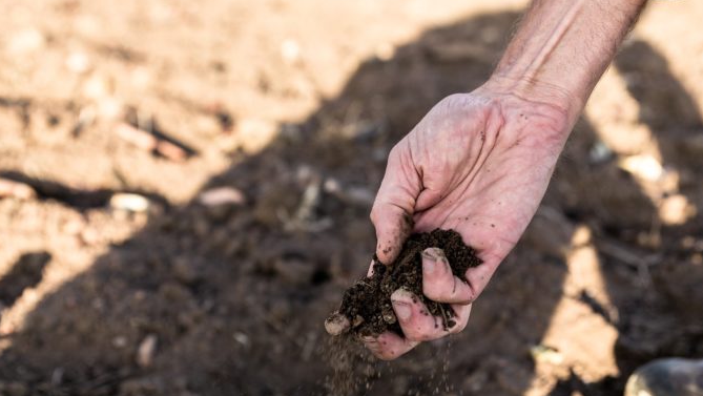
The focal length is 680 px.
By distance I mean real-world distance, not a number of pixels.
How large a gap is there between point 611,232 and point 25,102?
9.08 ft

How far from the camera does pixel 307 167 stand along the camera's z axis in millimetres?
3035

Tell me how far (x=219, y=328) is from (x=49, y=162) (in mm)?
1236

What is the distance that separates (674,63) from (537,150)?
2.47 metres

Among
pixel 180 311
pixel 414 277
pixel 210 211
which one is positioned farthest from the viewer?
pixel 210 211

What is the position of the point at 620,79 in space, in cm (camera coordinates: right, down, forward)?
(149, -66, 383)

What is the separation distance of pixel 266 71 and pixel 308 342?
6.50ft

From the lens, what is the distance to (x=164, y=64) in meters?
3.72

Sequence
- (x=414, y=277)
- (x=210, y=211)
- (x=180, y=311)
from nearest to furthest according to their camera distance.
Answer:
1. (x=414, y=277)
2. (x=180, y=311)
3. (x=210, y=211)

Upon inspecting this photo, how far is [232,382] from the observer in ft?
6.93

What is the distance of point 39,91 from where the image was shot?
3375mm

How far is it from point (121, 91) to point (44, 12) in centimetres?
110

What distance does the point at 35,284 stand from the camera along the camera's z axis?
7.83 ft

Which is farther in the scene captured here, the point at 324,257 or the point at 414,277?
the point at 324,257

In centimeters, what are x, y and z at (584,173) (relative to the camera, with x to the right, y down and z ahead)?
(106, -11, 314)

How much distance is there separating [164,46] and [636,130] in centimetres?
258

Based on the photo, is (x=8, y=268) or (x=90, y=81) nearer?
(x=8, y=268)

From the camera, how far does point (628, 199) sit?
302 cm

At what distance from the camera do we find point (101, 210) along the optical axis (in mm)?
2668

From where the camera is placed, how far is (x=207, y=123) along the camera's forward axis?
10.8 ft

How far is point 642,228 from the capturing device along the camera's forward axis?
2911 mm

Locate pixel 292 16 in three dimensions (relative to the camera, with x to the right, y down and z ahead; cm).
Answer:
(-38, -117, 439)
